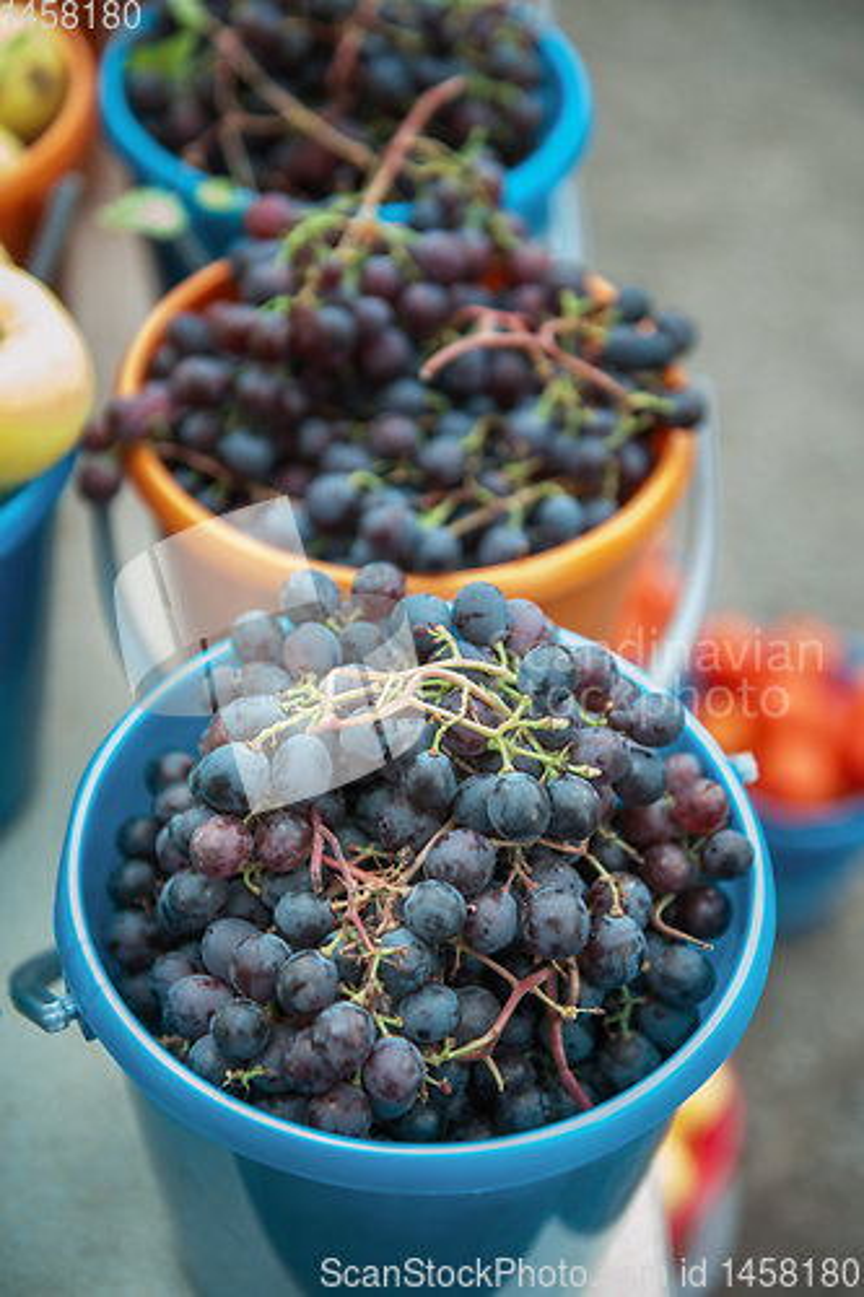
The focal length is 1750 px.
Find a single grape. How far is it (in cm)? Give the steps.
Location: (393, 1077)
Opposite edges: (387, 1119), (398, 1036)
Span in the image = √((398 − 387)² + (1119 − 1036)²) = 84 px
Real span ≈ 2.4 cm
Depth = focal length × real span / span in the image = 1750 × 2.4 / 84 = 50.0 cm
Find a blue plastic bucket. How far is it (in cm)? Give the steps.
Location: (229, 221)
Opposite edges: (115, 143), (587, 133)
Span in the image = √((587 − 115)² + (143 − 133)²) = 472 px
Real span ≈ 25.8 cm
Depth = focal length × real span / span in the image = 1750 × 25.8 / 472 = 95.7 cm
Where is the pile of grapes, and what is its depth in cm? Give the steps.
Location: (424, 870)
Opposite edges: (112, 875), (745, 870)
Span in the image = √((745 − 112)² + (875 − 870)²) = 633 px
Real span ≈ 19.6 cm
Depth = focal length × real span / span in the image = 1750 × 19.6 / 633 = 54.2 cm
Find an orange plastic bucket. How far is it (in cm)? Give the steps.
Location: (543, 579)
Opposite edges: (133, 450), (631, 574)
Span in the image = √((631 − 133)² + (574 − 450)²) = 513 px
Real span ≈ 22.7 cm
Depth = focal length × real span / span in the image = 1750 × 22.7 / 513 = 77.4 cm
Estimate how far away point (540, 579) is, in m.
0.74
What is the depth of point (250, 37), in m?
0.94
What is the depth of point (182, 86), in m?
0.96
